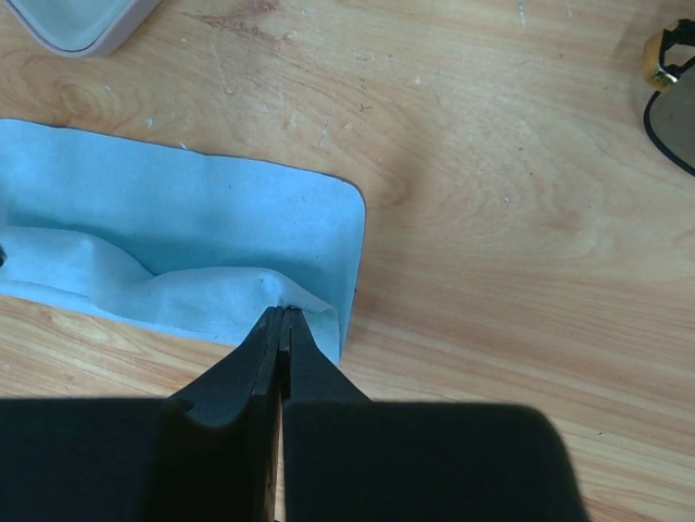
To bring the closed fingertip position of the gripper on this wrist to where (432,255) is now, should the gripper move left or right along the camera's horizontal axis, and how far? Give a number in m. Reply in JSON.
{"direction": "right", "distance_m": 0.047}

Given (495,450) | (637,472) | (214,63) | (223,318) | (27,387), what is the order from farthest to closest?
(27,387)
(637,472)
(223,318)
(214,63)
(495,450)

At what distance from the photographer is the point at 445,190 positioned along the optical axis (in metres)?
0.14

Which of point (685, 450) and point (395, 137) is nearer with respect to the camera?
point (395, 137)

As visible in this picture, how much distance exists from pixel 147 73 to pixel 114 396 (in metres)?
0.14

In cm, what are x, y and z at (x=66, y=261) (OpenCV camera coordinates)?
(-10.1, 0.0, 15.8)

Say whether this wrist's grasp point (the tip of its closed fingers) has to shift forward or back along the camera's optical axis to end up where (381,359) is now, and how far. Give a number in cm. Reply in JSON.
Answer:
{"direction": "forward", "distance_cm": 2.4}

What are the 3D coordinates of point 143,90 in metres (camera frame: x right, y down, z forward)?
(-0.065, -0.054, 0.142)

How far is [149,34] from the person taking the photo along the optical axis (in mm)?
135

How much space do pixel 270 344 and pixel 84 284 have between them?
0.10m

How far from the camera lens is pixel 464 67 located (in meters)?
0.13

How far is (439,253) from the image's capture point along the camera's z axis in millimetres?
153

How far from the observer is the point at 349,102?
13.7 cm

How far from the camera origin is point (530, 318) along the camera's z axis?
0.521 feet

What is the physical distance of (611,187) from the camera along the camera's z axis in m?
0.14

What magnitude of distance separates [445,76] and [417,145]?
2.0 cm

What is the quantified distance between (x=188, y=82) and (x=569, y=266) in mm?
131

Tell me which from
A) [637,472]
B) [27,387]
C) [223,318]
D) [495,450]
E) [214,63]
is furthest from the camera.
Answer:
[27,387]

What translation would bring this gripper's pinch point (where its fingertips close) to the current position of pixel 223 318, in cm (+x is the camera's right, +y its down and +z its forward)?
(-2.3, 0.1, 0.9)

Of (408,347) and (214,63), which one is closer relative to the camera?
(214,63)

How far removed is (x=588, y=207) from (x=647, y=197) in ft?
0.05

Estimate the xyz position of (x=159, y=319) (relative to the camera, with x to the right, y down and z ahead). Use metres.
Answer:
(-0.068, 0.021, 0.163)

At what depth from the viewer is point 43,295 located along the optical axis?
0.17m

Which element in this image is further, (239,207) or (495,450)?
(239,207)

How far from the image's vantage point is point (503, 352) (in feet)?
0.54

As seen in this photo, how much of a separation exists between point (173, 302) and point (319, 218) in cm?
6.0

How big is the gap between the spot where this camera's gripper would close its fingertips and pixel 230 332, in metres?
0.02
